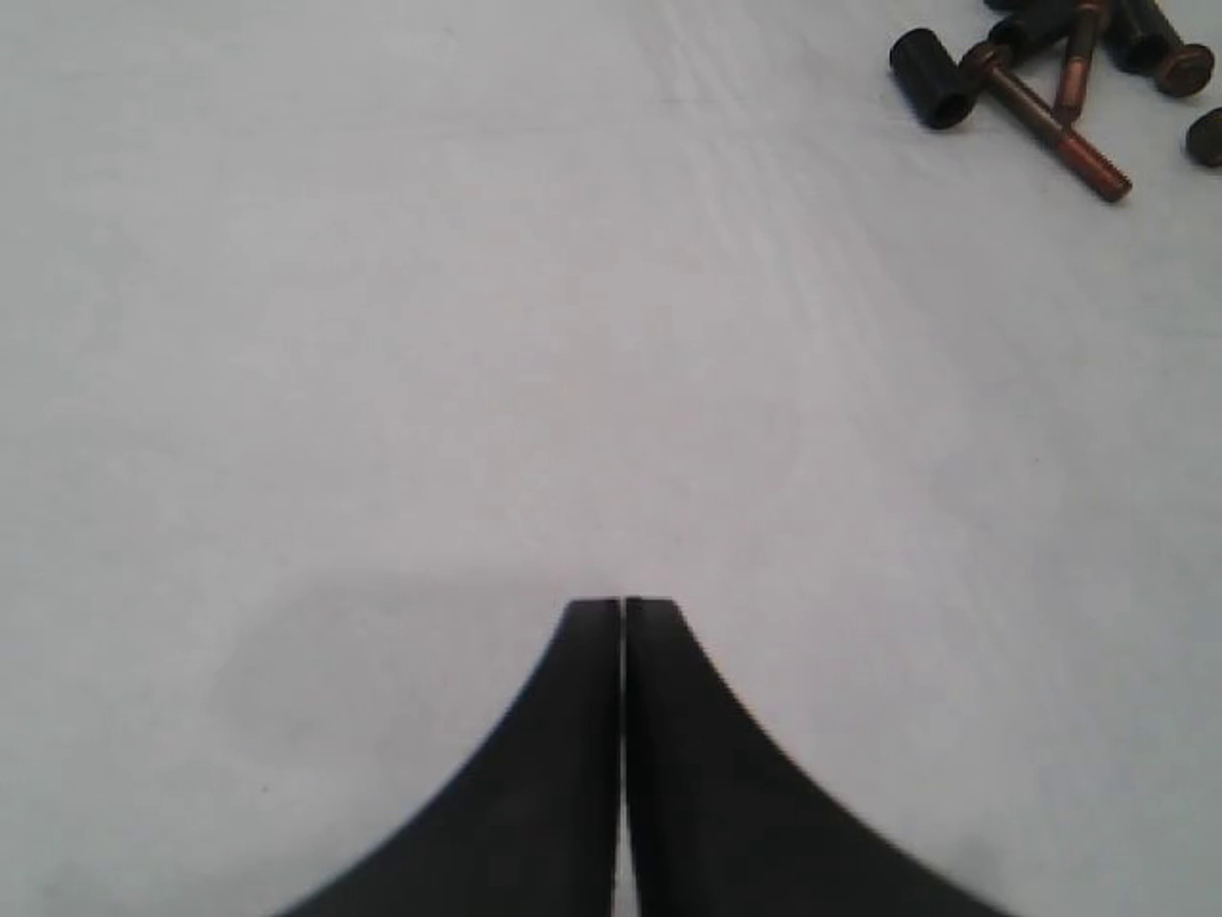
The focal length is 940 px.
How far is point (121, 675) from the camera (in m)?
0.200
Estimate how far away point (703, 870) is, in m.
0.063
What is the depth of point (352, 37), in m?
0.332
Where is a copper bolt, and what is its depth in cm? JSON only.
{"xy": [986, 65], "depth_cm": 33.5}
